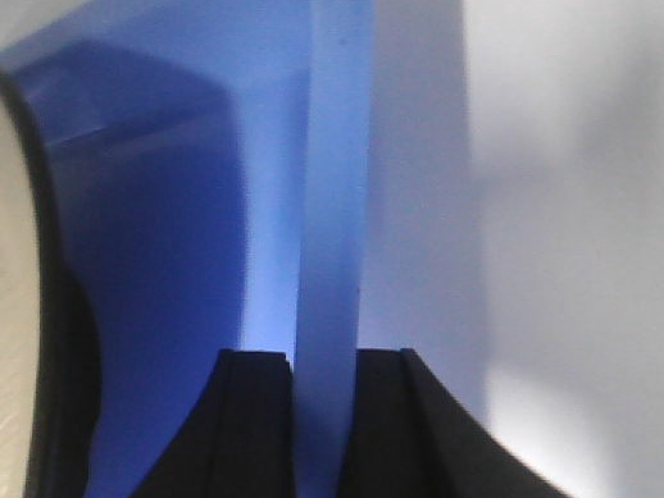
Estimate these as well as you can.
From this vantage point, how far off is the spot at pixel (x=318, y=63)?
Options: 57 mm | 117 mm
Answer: 117 mm
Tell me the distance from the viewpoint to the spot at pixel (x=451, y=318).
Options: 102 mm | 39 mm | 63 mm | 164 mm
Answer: 164 mm
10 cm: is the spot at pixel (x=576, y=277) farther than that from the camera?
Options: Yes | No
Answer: Yes
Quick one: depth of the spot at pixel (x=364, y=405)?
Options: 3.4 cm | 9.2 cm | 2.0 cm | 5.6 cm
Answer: 9.2 cm
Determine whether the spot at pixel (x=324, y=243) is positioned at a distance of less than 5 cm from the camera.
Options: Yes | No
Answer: No
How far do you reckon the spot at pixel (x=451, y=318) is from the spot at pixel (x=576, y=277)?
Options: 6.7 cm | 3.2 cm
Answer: 3.2 cm
